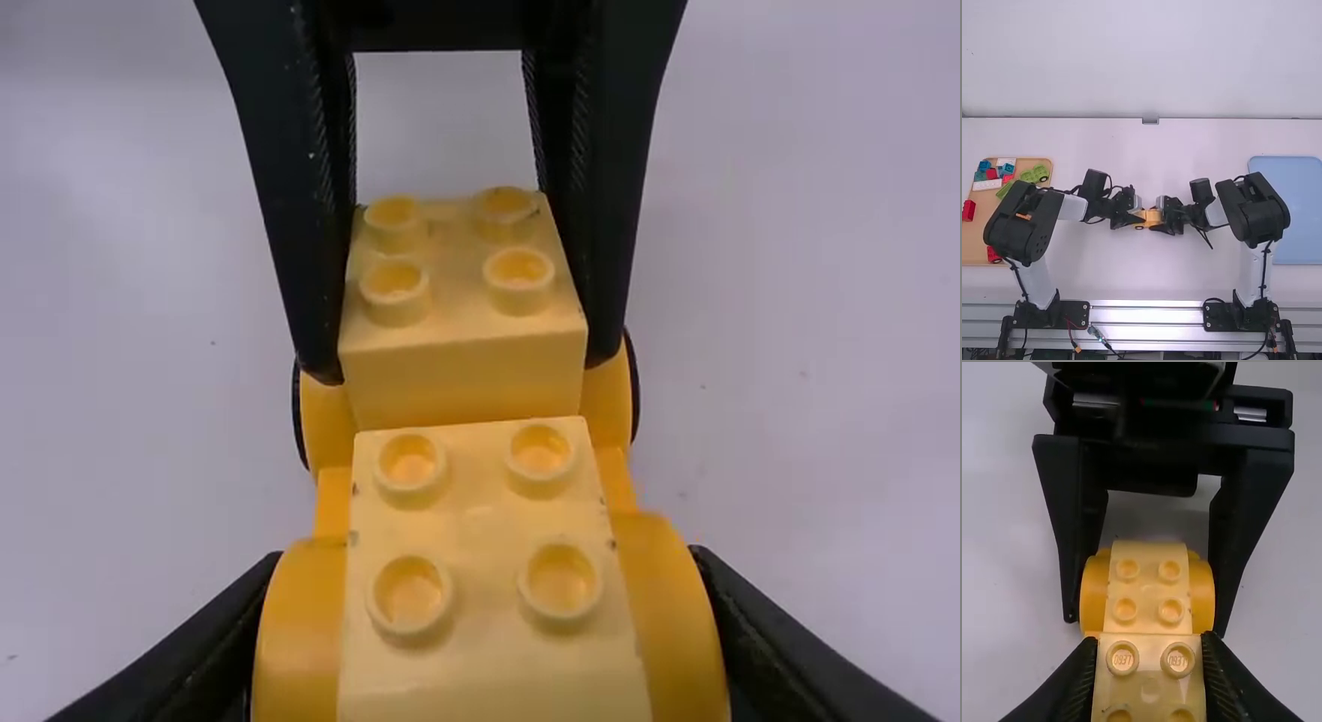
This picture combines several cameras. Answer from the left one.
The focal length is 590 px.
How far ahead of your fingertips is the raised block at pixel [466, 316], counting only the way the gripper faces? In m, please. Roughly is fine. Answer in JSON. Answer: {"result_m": 0.01}
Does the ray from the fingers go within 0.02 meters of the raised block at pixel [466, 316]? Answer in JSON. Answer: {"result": false}
